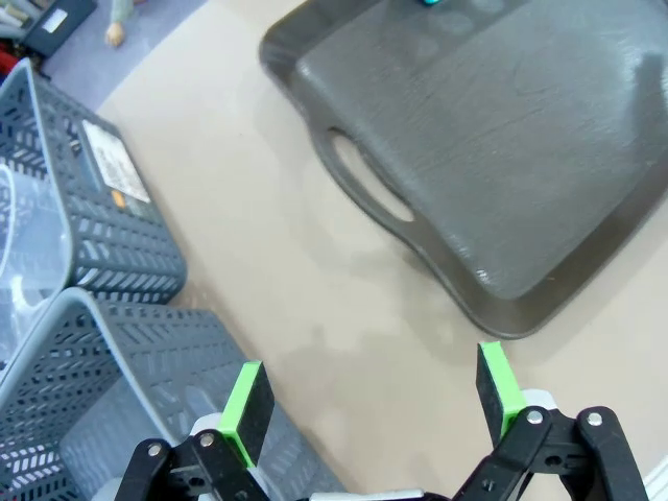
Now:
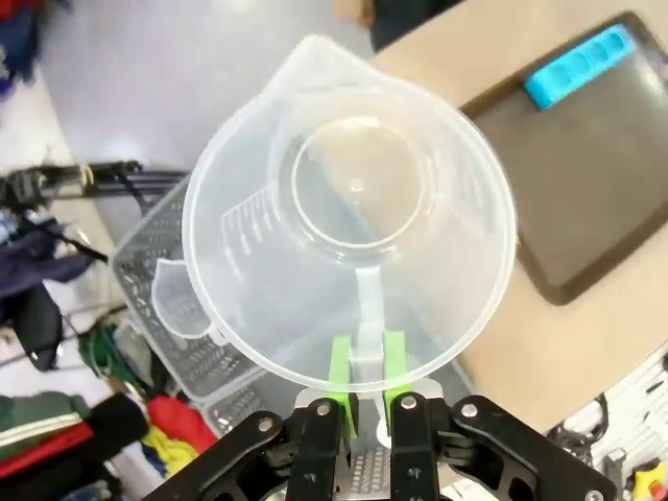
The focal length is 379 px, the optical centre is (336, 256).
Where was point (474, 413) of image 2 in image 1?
on the gripper
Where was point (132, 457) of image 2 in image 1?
out of view
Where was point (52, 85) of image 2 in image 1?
hidden
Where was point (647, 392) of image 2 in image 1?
out of view
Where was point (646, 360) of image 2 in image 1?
out of view
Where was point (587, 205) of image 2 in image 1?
[545, 137]
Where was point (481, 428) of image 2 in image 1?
on the gripper
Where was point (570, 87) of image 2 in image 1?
out of view
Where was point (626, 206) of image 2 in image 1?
[622, 134]
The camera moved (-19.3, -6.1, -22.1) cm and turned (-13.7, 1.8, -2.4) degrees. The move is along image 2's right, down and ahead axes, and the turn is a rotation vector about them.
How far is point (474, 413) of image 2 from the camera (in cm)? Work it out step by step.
In image 1: it moves with the camera, so can't triangulate
Depth ≈ 9.5 cm
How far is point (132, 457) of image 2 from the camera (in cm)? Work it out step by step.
In image 1: out of view, so can't triangulate
Depth ≈ 182.9 cm
